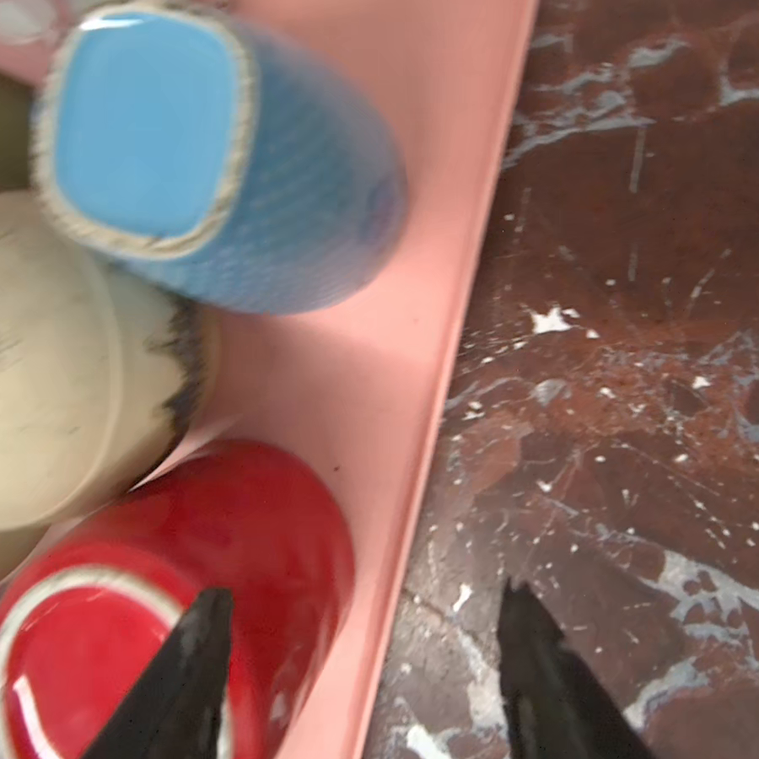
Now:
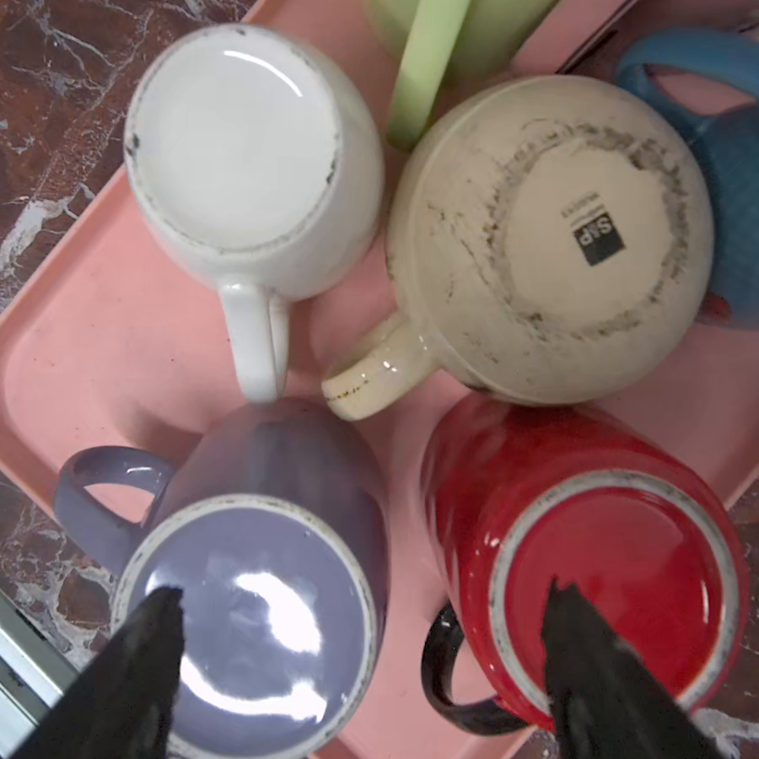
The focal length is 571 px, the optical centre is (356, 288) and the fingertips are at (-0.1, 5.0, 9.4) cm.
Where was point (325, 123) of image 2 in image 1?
out of view
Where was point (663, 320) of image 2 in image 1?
[14, 412]
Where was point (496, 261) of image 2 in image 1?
out of view
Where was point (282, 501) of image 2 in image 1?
out of view
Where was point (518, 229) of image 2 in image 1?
out of view
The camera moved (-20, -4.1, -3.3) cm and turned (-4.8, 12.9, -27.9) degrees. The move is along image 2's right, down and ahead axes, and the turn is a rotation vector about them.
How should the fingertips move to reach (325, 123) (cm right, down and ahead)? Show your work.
In image 1: out of view, so can't triangulate
Estimated depth ≈ 13.8 cm
Right of the camera ≈ -0.8 cm
Down from the camera ≈ -3.7 cm
From the fingertips = (right, down, depth) − fingertips = (-0.8, -3.7, 13.8) − (-0.1, 5.0, 9.4) = (-0.7, -8.7, 4.4) cm
Between the fingers? no
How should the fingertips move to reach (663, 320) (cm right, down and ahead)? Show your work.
In image 1: (14, 412)
Lens distortion: small
With the camera's turn undone = (14, 412) rotated by (4.8, -12.9, 27.9) degrees = (-198, 142)
Shift in x = -198 − 663 = -861 px
Pixels from centre = -198 − 356 = -554 px
Depth = (focal length × move right − pixels from centre × move ahead) / shift = (571 × (-20) − (-554) × (-3.3)) / (-861) = (-11420 − 1828.2) / (-861) = -13248.2 / (-861) = 15.4 cm
Right of the camera = (x − centre x) × depth / focal length = (663 − 356) × 15.4 / 571 = 8.3 cm
Down from the camera = (y − centre y) × depth / focal length = (320 − 288) × 15.4 / 571 = 0.9 cm
From the fingertips = (right, down, depth) − fingertips = (8.3, 0.9, 15.4) − (-0.1, 5.0, 9.4) = (8.4, -4.1, 6.0) cm
Between the fingers? no
